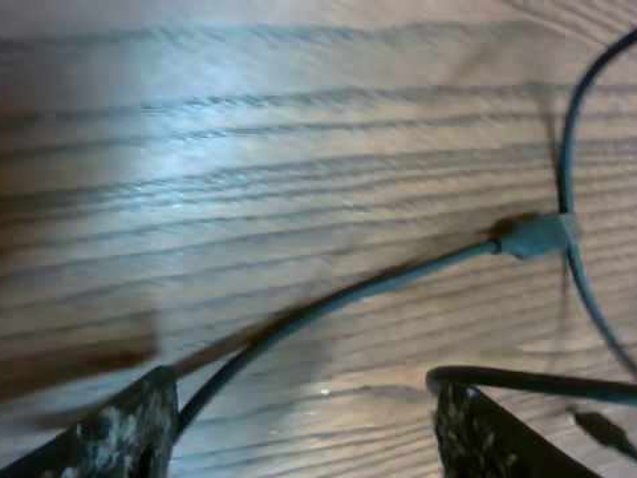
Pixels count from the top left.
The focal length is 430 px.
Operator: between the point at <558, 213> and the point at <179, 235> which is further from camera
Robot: The point at <558, 213>, by depth.
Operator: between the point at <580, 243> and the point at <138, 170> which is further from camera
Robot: The point at <580, 243>, by depth.
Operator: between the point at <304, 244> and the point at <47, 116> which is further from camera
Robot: The point at <304, 244>, by depth.
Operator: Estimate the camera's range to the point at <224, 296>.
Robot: Maybe 4.4 inches.
